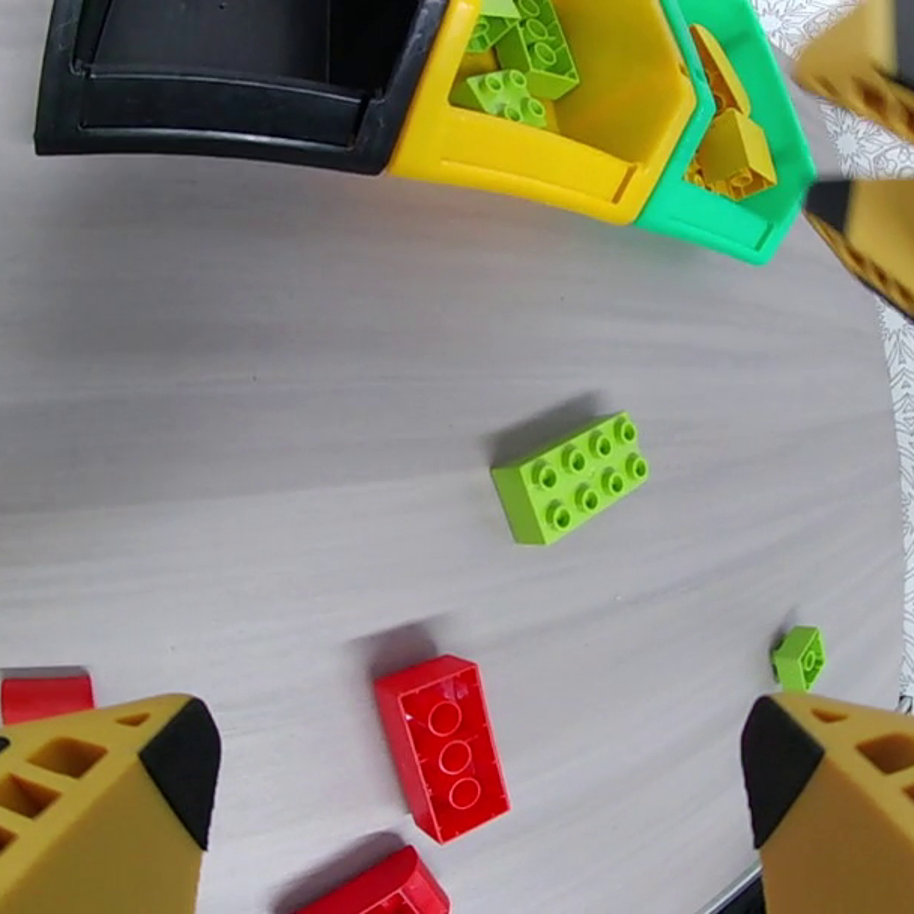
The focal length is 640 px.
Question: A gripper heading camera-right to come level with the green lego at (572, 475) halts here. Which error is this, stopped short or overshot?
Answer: Stopped short

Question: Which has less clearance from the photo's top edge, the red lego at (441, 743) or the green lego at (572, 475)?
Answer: The green lego

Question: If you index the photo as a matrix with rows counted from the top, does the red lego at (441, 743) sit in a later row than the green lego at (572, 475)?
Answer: Yes

